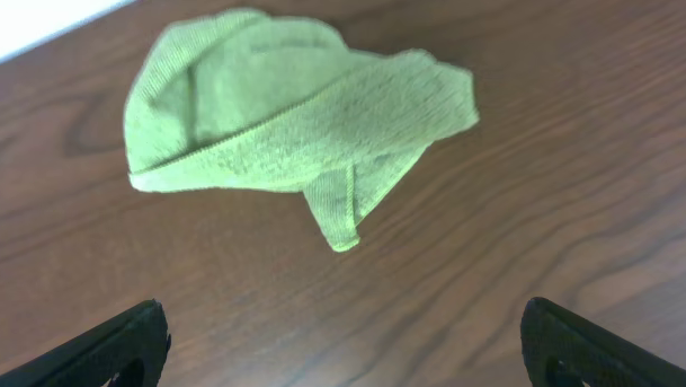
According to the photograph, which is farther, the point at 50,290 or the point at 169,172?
the point at 50,290

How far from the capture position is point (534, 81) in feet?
0.817

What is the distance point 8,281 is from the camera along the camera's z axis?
0.848 ft

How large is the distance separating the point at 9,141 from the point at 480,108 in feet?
1.151

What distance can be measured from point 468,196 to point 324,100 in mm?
112

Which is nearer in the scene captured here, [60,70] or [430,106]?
[430,106]

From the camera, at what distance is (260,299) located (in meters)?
0.243

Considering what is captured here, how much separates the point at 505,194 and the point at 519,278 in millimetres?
54

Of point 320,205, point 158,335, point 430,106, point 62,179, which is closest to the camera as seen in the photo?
point 158,335

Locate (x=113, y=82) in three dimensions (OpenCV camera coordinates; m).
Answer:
(-0.175, -0.084, 0.275)

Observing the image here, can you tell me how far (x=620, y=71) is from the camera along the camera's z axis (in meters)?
0.246

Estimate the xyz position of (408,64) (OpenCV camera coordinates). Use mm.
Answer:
(39, -77, 219)

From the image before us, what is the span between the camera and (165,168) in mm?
235

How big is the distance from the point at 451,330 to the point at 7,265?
316 mm

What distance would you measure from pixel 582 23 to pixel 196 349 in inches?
13.55

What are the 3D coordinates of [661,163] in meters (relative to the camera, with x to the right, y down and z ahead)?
(0.205, -0.020, 0.236)

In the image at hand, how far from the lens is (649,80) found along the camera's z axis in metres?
0.243

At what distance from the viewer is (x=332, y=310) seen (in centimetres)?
23.9

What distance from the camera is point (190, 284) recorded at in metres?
0.248

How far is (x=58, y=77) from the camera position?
0.280m

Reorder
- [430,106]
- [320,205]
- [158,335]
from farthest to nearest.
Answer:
[320,205], [430,106], [158,335]

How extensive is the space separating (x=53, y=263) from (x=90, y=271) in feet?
0.098
